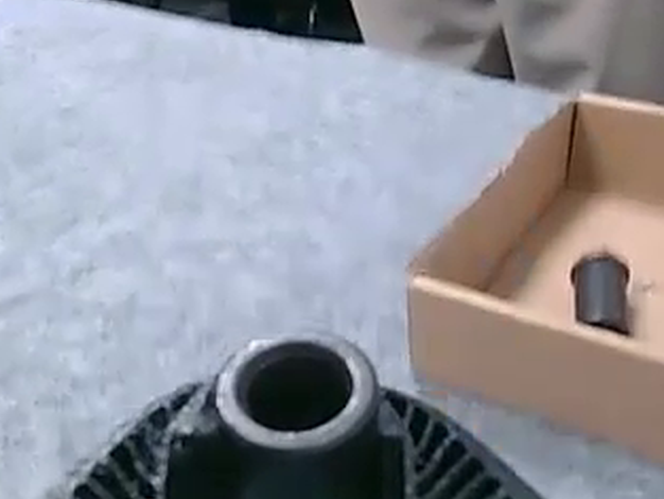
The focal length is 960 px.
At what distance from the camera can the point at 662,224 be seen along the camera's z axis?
1.253 feet

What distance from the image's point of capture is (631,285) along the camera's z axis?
0.352m

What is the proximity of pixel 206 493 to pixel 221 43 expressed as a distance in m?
0.478

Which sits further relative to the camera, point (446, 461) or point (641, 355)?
point (641, 355)

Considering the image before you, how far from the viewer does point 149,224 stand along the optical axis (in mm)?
417

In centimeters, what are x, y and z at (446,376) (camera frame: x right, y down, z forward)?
(3.8, 4.2, 31.5)

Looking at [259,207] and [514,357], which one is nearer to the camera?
[514,357]

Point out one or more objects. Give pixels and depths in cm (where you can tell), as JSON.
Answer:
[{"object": "box", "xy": [656, 400], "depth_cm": 27.3}, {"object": "black sleeve", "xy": [295, 432]}]

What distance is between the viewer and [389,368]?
1.074 ft

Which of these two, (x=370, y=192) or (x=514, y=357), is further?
(x=370, y=192)

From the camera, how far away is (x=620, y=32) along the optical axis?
0.728m

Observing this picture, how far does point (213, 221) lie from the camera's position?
414 mm

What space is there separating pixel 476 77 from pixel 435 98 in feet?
0.101

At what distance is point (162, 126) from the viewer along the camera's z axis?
1.616 feet

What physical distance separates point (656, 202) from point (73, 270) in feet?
0.789

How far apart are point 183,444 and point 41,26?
1.836ft

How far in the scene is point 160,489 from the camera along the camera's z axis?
106 mm

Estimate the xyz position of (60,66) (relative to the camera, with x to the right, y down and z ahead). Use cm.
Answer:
(-15.7, -10.6, 56.8)
